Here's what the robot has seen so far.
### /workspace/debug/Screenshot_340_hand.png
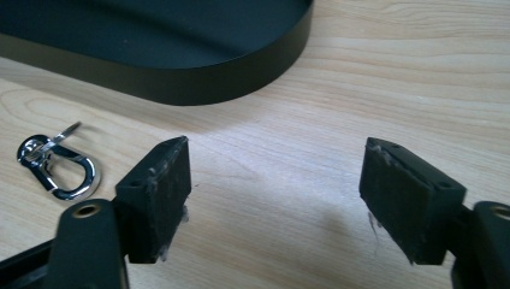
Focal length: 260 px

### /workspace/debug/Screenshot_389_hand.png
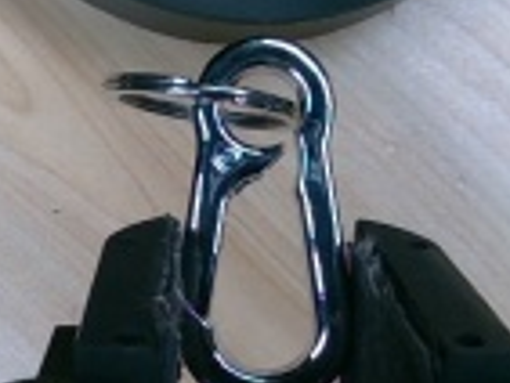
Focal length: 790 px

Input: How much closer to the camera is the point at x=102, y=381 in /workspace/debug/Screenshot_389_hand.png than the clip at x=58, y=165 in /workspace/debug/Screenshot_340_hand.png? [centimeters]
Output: 6.8 centimeters
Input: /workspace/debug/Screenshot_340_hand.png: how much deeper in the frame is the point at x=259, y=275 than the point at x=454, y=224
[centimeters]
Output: 4.5 centimeters
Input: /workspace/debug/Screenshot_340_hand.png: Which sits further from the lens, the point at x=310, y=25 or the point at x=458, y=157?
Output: The point at x=310, y=25
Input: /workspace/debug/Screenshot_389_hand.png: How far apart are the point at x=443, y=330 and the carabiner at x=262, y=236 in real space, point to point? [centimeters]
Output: 12.5 centimeters
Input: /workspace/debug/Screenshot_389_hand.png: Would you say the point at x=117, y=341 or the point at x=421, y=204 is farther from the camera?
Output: The point at x=421, y=204
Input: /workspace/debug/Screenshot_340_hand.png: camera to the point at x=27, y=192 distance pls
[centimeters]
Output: 13.3 centimeters
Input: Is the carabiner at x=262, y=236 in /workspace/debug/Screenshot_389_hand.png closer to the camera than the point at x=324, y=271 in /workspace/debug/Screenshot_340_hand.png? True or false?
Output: False
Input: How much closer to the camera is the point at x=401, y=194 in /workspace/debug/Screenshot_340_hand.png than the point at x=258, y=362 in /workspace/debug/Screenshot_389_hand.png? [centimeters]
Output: 12.6 centimeters
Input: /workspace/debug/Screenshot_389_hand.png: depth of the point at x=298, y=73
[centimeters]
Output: 8.8 centimeters
